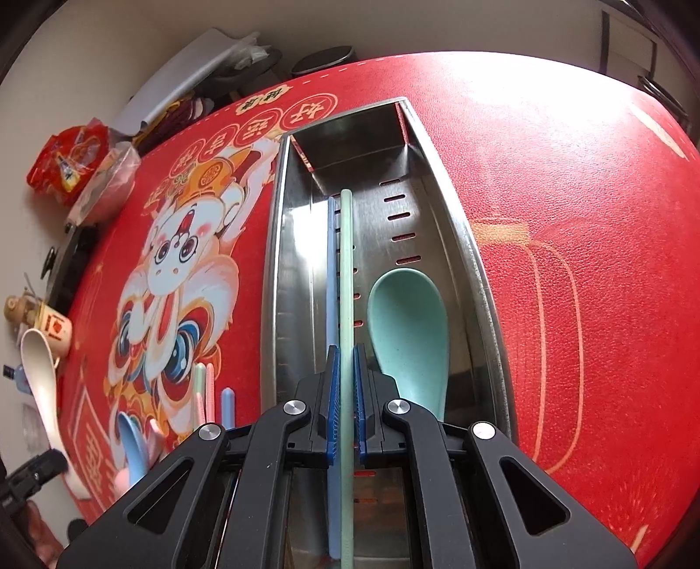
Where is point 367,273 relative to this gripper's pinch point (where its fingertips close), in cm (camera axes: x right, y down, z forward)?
(1.2, -4.6, 2.4)

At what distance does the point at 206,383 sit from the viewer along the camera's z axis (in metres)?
0.156

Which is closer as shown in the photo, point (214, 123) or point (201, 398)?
point (201, 398)

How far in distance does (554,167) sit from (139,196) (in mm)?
565

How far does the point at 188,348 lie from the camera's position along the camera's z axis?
178mm

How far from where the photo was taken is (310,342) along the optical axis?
0.140 meters

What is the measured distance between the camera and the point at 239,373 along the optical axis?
0.156 metres

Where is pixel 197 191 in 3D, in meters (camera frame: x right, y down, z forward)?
(-0.169, -0.115, 0.264)

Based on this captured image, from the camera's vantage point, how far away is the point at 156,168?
380 mm

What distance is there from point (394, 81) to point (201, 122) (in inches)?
14.78

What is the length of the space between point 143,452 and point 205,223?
8.38 inches

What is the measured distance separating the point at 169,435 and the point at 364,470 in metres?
0.154

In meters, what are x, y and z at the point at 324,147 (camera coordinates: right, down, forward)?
(-0.015, -0.108, 0.183)

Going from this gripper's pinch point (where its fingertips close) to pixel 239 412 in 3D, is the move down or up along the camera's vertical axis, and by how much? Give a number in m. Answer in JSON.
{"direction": "down", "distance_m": 0.038}

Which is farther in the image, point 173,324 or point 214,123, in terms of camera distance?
point 214,123

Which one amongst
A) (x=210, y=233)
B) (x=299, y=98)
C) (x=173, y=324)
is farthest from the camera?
(x=299, y=98)

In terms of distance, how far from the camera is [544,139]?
0.485 ft

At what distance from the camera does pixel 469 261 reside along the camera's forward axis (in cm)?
9.6

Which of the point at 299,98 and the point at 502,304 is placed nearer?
the point at 502,304

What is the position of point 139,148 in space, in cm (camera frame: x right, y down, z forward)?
(-60.1, -41.7, 53.7)

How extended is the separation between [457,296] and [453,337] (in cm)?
2.1

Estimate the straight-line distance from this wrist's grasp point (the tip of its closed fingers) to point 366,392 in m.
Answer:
0.042

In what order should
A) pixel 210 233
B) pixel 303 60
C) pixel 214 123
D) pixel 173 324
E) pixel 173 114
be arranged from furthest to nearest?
pixel 303 60 → pixel 173 114 → pixel 214 123 → pixel 210 233 → pixel 173 324

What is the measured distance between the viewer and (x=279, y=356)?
0.111 meters

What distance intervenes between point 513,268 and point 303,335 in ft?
0.387

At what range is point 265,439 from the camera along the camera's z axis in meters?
0.064

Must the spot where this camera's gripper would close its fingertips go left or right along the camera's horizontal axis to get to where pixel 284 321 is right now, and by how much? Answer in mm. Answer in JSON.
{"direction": "left", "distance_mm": 28}
